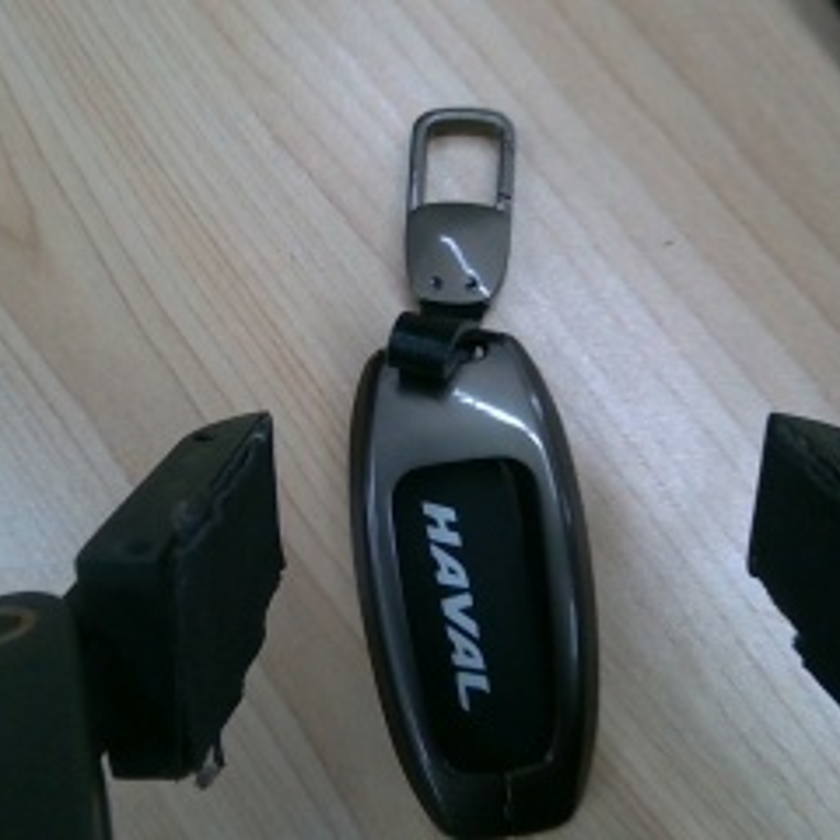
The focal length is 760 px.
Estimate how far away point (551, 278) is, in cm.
15.5
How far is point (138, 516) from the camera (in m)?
0.07
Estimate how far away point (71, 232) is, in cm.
15.8
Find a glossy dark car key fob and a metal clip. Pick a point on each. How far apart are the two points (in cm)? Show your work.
Glossy dark car key fob: at (470, 526), depth: about 13.1 cm
Metal clip: at (460, 232), depth: about 14.7 cm
Offset across the image: about 5.5 cm
Depth offset = 14.7 - 13.1 = 1.6 cm
Straight-line distance = sqrt(offset across the image^2 + depth offset^2) = sqrt(5.5^2 + 1.6^2) = 5.7 cm
